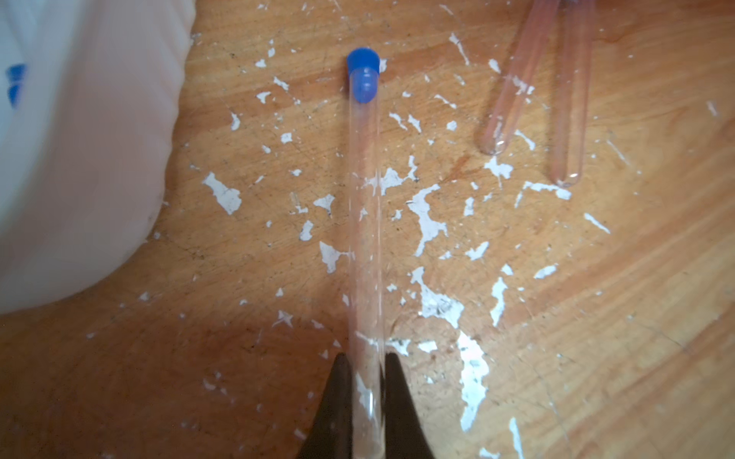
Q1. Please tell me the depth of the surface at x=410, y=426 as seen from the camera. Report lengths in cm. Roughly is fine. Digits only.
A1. 6

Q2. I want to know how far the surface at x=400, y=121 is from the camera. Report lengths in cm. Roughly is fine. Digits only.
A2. 14

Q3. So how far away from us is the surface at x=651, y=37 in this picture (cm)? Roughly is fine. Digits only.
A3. 19

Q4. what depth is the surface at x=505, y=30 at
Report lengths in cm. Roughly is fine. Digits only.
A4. 16

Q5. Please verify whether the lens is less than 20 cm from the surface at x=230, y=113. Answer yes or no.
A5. yes

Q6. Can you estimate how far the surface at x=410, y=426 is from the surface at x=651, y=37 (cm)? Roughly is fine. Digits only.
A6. 30

